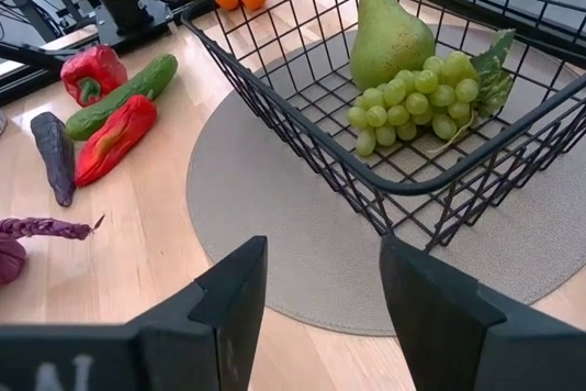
### Does the cucumber come before or after the image centre in a left-to-right scan? Return JSON.
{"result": "before"}

### After rotating the image a quarter turn to the right, would the cucumber sit above or below the aubergine? Return JSON.
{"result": "below"}

### To touch the green pear, would the camera have to travel farther than the cucumber is from it? Return JSON.
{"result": "no"}

### If a push sent the aubergine sliding toward the green pear, which direction would it head from the camera's viewpoint, right or left? Return JSON.
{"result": "right"}

### In a re-render with exponential distance fog, which would show stronger contrast, the cucumber or the green pear? Return JSON.
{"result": "the green pear"}

### If this photo were printed on thin paper and viewed from the back against a light, which side would the green pear be on, left or right? Return JSON.
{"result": "left"}

